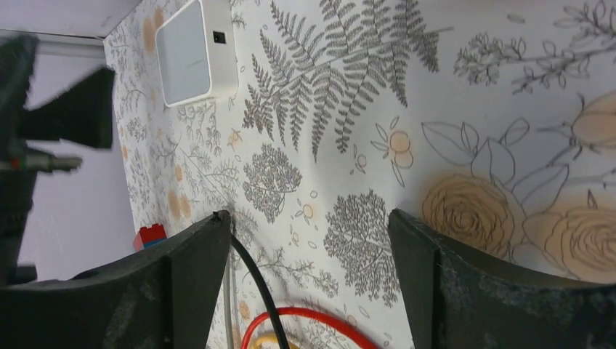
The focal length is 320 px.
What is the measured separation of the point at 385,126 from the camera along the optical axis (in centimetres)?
15.0

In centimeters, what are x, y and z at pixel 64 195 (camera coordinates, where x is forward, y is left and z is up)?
(58.8, 46.7, -3.2)

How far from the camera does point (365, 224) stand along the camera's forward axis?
170mm

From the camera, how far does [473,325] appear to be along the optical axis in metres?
0.073

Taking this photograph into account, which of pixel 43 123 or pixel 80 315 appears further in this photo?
pixel 43 123

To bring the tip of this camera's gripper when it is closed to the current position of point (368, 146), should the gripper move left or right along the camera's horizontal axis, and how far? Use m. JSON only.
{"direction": "right", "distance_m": 0.030}

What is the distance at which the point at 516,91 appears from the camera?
0.108 metres

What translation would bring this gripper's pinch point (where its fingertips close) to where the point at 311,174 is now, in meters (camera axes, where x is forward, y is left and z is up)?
(0.046, -0.001, 0.021)

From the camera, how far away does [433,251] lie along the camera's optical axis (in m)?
0.096

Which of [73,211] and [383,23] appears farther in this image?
[73,211]

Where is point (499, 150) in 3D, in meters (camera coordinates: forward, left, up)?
(0.116, -0.070, 0.010)

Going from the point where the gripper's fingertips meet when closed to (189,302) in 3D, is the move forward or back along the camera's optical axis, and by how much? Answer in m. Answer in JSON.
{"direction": "back", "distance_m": 0.048}

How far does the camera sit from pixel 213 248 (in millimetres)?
124

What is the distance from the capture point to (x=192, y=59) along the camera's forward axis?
0.792ft

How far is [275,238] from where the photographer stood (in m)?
0.238

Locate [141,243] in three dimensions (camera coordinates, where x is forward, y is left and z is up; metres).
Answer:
(0.436, 0.237, -0.091)

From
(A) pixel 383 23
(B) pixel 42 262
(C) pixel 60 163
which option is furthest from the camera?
(B) pixel 42 262

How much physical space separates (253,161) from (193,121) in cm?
10.8

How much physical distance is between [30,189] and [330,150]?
257 mm

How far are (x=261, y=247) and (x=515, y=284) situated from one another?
0.699ft

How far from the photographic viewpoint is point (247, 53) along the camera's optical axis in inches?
8.77

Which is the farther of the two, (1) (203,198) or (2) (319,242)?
(1) (203,198)

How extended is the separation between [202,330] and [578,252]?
0.132m

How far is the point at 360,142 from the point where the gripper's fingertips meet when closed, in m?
0.047

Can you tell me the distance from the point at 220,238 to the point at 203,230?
2.0 cm

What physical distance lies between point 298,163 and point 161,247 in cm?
11.5

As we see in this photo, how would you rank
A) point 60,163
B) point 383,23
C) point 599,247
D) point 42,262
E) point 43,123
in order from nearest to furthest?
point 599,247 → point 383,23 → point 60,163 → point 43,123 → point 42,262
